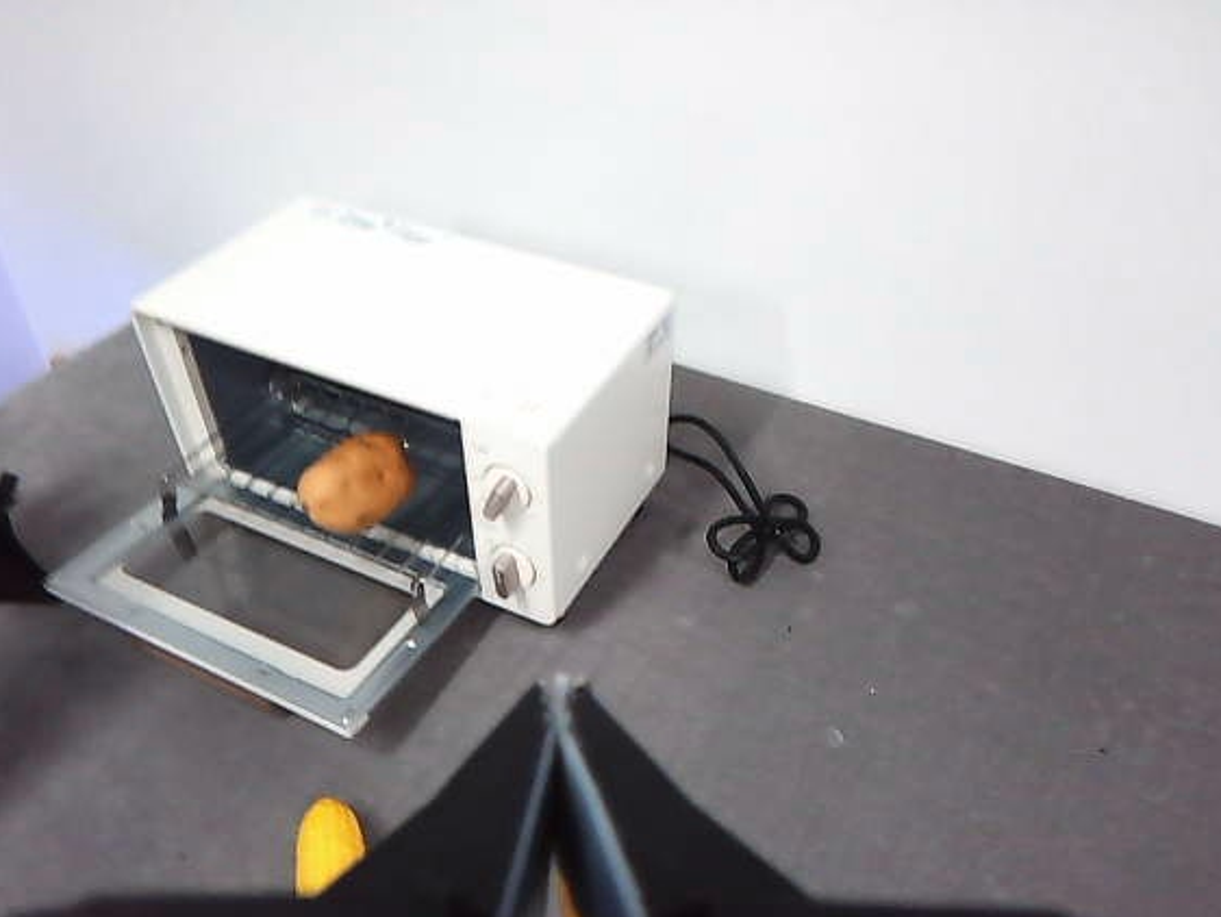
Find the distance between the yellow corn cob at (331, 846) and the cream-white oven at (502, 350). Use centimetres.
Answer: Looks like 34.0 cm.
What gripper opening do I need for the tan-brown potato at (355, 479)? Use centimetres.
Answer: Around 8.4 cm across.
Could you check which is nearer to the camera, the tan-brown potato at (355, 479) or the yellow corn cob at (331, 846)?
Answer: Should be the yellow corn cob.
